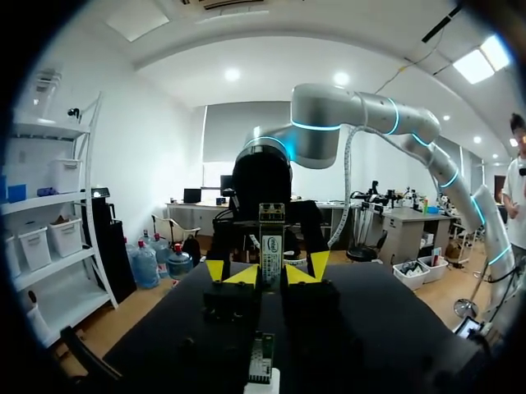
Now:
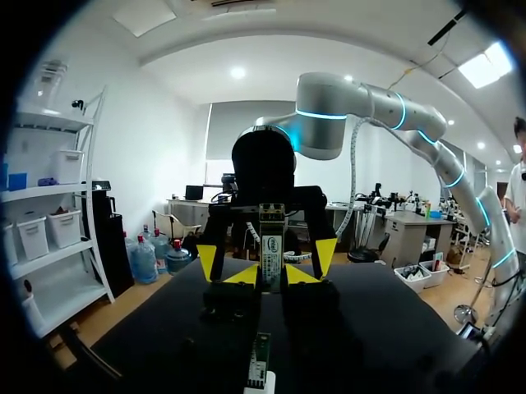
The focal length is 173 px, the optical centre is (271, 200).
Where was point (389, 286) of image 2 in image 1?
[387, 285]
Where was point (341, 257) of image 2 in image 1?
[340, 255]
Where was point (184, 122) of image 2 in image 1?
[180, 126]
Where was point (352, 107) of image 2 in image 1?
[346, 117]
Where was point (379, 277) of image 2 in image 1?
[377, 277]
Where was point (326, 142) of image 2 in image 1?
[321, 152]
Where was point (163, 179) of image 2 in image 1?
[161, 183]
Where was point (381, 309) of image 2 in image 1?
[378, 307]
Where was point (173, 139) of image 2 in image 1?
[169, 142]
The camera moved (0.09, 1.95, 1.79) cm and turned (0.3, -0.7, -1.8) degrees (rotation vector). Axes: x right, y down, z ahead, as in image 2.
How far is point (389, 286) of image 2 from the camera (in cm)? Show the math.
Same point in image 1: (387, 285)
Lens distortion: too large to triangulate
Depth by eye ≈ 36.9 cm
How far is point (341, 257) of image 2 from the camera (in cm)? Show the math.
Same point in image 1: (340, 255)
Lens distortion: too large to triangulate
Depth by eye ≈ 241.0 cm
